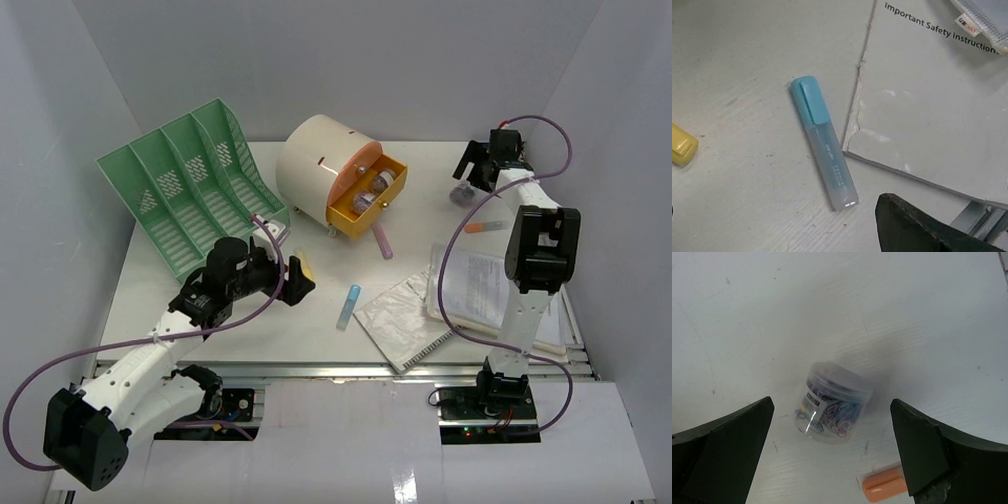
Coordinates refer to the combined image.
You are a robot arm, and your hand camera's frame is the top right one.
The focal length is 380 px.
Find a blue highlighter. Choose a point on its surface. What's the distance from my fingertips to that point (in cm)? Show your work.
Where the fingertips would meet: at (771, 201), depth ≈ 14.9 cm
Blue highlighter: at (824, 140), depth ≈ 31.6 cm
Ahead = object depth − fingertip depth = 31.6 − 14.9 = 16.7 cm
Right of the fingertips ≈ 3.8 cm
Down from the fingertips ≈ -3.2 cm
Straight-line distance = √(ahead² + right² + down²) = √(16.7² + 3.8² + (-3.2)²) = 17.4 cm
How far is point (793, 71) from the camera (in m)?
0.33
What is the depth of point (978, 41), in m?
0.39
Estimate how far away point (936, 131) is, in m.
0.36
